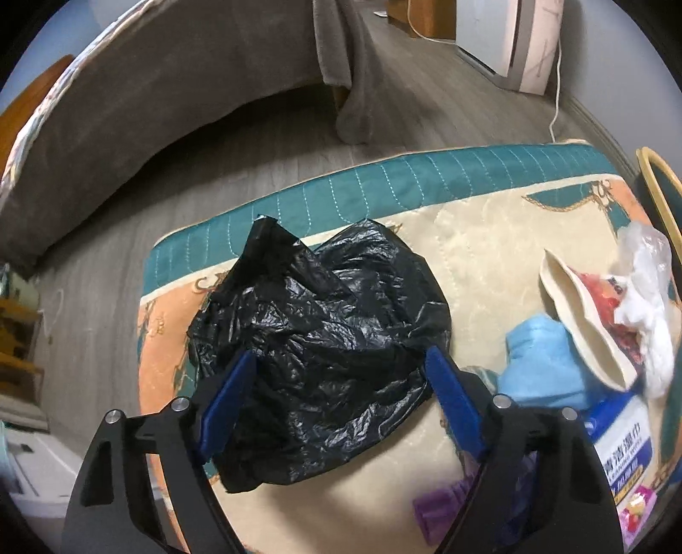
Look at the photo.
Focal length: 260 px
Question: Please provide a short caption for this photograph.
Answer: A gripper is positioned over a patterned quilted surface holding various household items.

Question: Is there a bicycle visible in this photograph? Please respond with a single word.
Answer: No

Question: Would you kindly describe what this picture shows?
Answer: The picture shows a two-fingered gripper with blue pads above a crumpled black plastic bag on a quilted surface, with a light blue cloth, a purple item and several packages to the right, and a grey-draped piece of furniture on a wooden-looking floor behind.

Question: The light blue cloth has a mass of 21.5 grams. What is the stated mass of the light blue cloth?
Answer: The stated mass of the light blue cloth is 21.5 grams.

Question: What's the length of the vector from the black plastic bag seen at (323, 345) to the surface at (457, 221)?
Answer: Approximately 0.115 m.

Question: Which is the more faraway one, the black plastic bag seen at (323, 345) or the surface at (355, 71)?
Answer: the surface at (355, 71)

